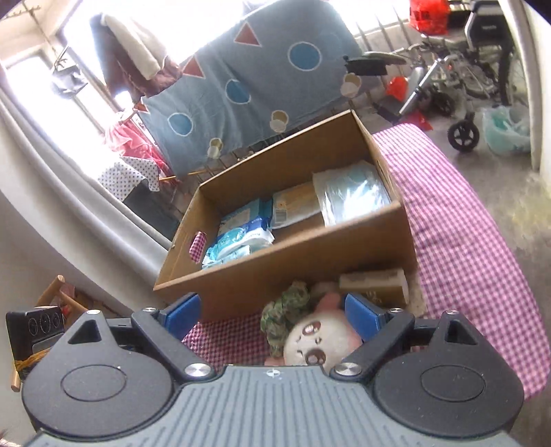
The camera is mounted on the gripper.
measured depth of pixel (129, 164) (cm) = 143
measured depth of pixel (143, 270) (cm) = 117
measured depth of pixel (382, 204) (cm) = 36
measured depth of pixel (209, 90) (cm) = 156
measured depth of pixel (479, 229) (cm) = 26
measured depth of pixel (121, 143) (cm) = 178
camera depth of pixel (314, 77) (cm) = 142
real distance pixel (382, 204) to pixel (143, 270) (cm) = 117
